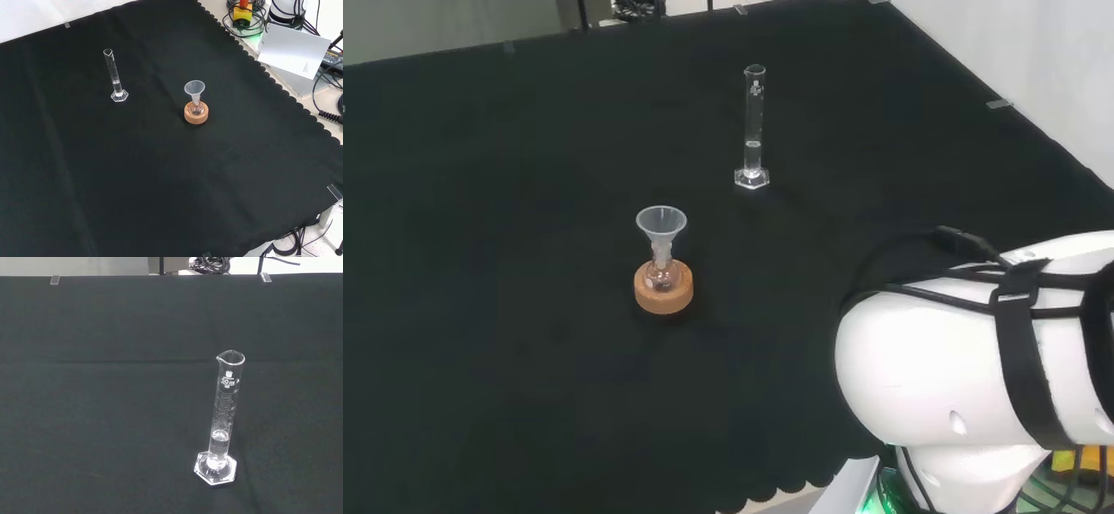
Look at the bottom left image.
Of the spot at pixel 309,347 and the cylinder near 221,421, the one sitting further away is the spot at pixel 309,347.
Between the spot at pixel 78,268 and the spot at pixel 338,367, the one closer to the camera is the spot at pixel 338,367.
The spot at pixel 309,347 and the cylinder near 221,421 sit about thirty-nine centimetres from each other.
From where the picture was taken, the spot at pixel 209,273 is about two hundred fifty-nine centimetres away.
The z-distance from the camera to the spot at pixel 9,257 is two hundred ten centimetres.
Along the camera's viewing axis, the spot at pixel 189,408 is seventy-two centimetres out.
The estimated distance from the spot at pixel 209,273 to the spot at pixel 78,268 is seventy-nine centimetres.
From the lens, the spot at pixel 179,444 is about sixty-six centimetres away.
